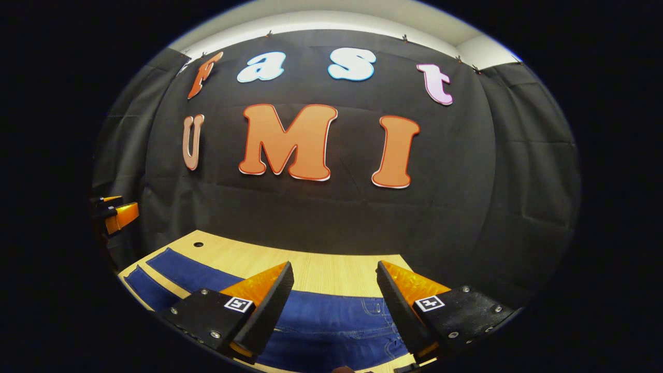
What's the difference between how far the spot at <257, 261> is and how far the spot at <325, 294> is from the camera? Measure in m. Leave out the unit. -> 0.150
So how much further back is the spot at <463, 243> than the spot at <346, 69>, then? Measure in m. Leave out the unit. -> 0.090
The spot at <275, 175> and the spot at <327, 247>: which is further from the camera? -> spot at <327, 247>
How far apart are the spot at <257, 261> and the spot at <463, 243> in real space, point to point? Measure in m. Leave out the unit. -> 0.946
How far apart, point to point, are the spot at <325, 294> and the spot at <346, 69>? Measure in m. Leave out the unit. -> 0.917
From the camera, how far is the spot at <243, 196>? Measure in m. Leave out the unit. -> 0.618
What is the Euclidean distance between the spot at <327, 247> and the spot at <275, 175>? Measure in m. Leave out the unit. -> 0.410
